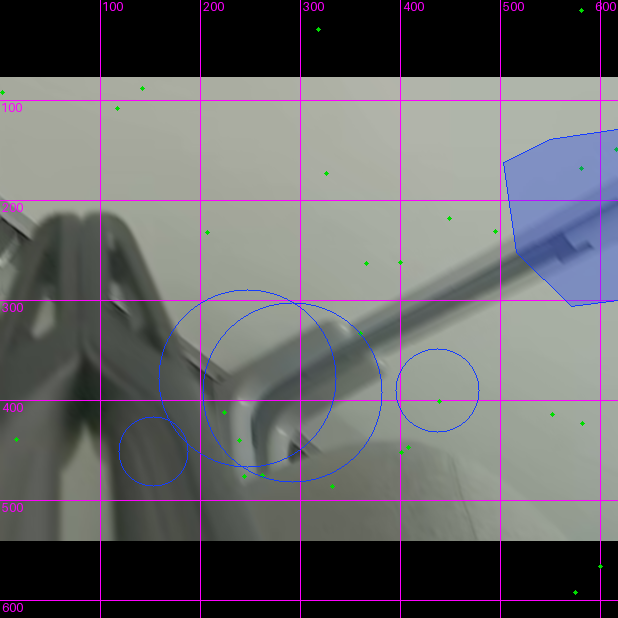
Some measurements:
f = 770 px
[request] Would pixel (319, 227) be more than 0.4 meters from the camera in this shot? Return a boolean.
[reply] True
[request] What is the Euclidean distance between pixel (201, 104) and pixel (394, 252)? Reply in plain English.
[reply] Roughly 0.289 meters in a straight line.
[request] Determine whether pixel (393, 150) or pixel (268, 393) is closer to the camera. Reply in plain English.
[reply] Pixel (393, 150) is nearer the lens.
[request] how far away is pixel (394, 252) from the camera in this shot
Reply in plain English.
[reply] Pixel (394, 252) sits about 0.898 meters away.
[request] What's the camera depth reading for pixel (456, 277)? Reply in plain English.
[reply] About 0.935 meters.
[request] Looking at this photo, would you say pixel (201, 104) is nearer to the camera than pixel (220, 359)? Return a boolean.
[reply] True
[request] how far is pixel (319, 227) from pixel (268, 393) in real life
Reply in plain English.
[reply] Roughly 0.285 meters in a straight line.
